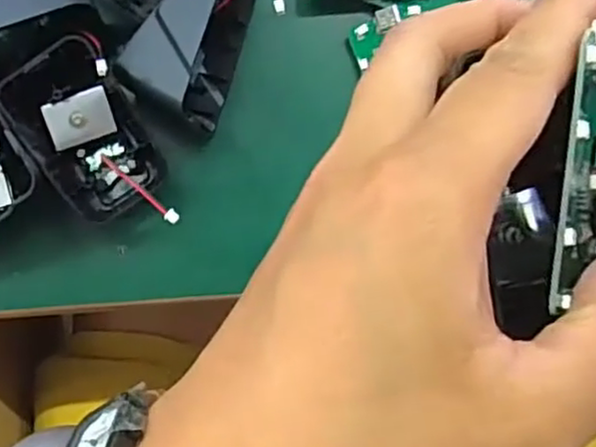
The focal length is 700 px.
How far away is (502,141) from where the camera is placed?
14.6 centimetres

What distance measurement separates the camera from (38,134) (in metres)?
0.270

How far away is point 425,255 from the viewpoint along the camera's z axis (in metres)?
0.136

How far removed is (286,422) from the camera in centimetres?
13.7

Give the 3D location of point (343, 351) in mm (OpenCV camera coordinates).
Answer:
(8, 24, 135)

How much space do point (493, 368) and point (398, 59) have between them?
0.246 ft

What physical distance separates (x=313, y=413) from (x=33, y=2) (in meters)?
0.212

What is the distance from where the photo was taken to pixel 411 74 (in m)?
0.170

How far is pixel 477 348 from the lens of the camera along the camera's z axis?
13.7cm

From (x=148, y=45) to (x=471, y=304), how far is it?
0.180 m

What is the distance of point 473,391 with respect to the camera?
134 mm

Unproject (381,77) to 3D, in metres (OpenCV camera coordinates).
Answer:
(0.018, -0.034, 0.170)

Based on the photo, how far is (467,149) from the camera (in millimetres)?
141

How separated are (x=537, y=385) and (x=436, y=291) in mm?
24

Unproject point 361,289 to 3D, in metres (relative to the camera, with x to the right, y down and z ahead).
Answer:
(0.011, 0.013, 0.136)

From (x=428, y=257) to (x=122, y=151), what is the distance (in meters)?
0.183

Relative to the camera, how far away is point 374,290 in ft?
0.444

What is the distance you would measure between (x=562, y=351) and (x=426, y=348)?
1.04 inches
